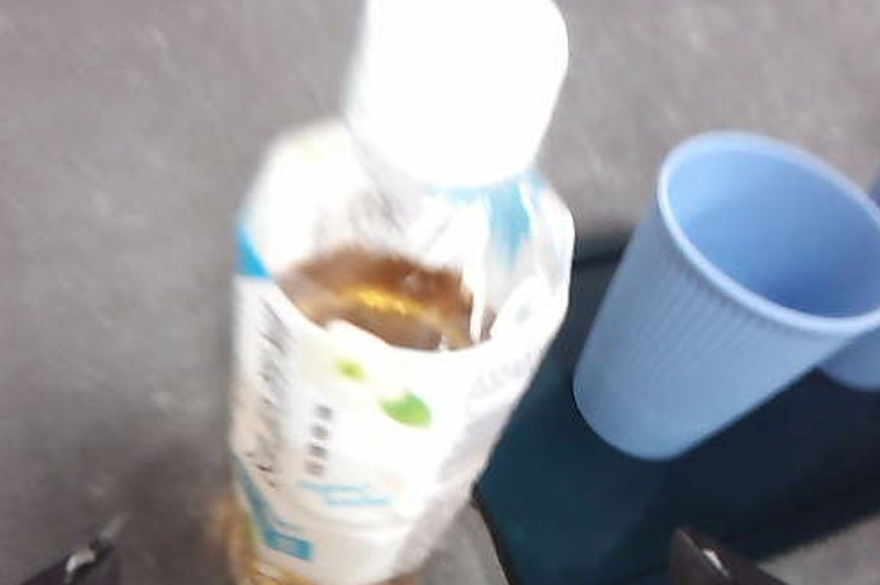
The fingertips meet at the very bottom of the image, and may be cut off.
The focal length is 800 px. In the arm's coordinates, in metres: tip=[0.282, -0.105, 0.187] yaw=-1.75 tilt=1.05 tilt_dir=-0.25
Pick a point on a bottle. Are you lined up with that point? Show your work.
Bottle: at (407, 240)
Spot straight below the gripper: below the picture
Offset right in the picture ≈ -0.002 m
Offset up in the picture ≈ 0.048 m
Picture right, in the arm's axes = (cos(yaw), sin(yaw)) = (cos(-1.75), sin(-1.75)) = (-0.178, -0.984)
Picture up, in the arm's axes = (-sin(yaw), cos(yaw)) = (0.984, -0.178)
Move = offset right · picture right + offset up · picture up = -0.002 · (-0.178, -0.984) + 0.048 · (0.984, -0.178) = (0.048, -0.007) m
New position = tip + move = (0.282, -0.105) + (0.048, -0.007) = (0.330, -0.112) m
Length of the move = √(0.048² + (-0.007)²) = 0.049 m
Lined up (within 0.02 m)? 0.049 ≥ 0.02, so no
